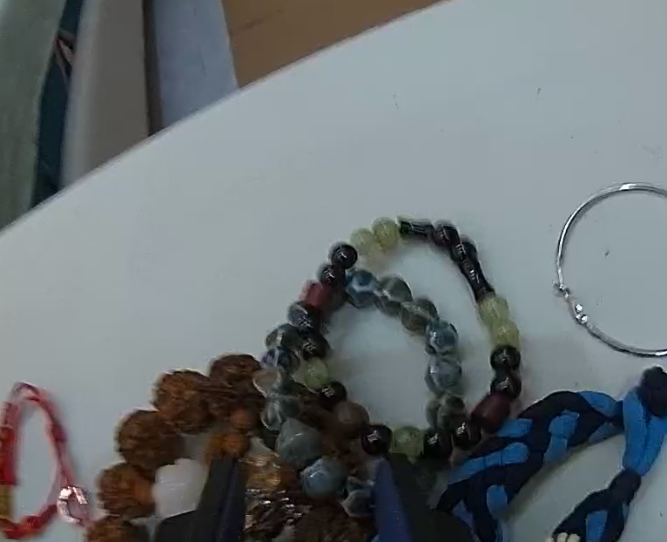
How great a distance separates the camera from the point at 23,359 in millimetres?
196

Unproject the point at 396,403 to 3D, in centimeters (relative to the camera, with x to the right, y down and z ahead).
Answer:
(1.7, 3.5, 13.8)

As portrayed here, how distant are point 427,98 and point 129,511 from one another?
0.165 m

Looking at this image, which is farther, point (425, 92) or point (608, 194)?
point (425, 92)

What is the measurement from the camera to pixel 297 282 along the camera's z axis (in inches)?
6.49

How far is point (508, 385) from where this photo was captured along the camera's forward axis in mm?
124

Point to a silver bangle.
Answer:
(643,270)

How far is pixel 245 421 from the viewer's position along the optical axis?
13.6 centimetres

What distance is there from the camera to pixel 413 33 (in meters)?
0.194

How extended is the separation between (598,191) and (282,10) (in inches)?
39.35

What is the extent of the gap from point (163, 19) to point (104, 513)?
4.122ft

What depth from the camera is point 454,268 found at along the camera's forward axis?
14.9 centimetres

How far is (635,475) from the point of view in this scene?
10.2 cm

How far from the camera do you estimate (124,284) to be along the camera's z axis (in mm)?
191

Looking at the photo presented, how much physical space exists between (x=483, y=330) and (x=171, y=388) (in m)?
0.089

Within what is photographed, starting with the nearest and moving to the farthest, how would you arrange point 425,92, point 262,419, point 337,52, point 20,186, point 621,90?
1. point 262,419
2. point 621,90
3. point 425,92
4. point 337,52
5. point 20,186

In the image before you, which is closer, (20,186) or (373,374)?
(373,374)

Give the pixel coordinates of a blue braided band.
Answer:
[573,451]

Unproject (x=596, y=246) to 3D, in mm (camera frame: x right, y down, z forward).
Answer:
(73, -8, 137)
